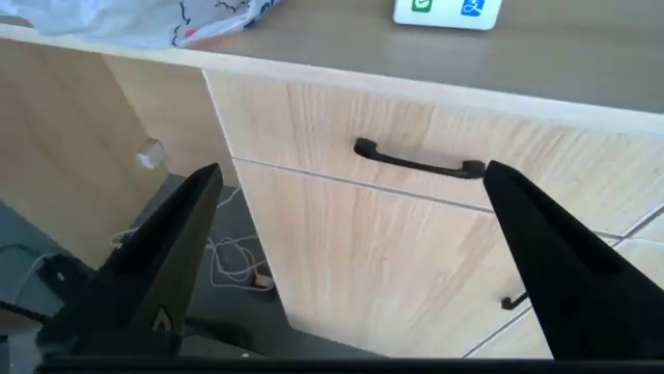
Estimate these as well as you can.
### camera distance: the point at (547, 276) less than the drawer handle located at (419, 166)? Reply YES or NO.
YES

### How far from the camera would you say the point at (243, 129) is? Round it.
approximately 38 centimetres

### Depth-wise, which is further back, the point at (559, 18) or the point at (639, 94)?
the point at (559, 18)

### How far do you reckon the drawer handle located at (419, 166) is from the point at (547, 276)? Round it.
approximately 26 centimetres

